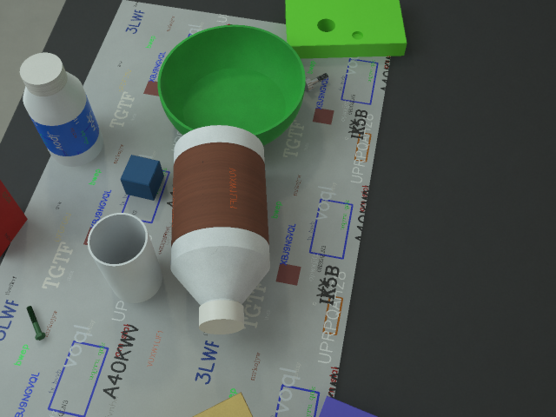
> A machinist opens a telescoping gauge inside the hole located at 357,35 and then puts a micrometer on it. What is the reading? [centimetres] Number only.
1.0
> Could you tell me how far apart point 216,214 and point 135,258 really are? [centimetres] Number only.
6.0
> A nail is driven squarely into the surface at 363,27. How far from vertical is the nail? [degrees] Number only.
1
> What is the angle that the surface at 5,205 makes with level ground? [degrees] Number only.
90
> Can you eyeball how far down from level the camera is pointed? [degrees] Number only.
60
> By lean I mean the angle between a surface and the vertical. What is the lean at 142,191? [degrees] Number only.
0
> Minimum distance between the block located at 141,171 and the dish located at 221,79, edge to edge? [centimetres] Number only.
2.8
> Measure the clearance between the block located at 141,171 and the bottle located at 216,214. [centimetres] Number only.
1.5
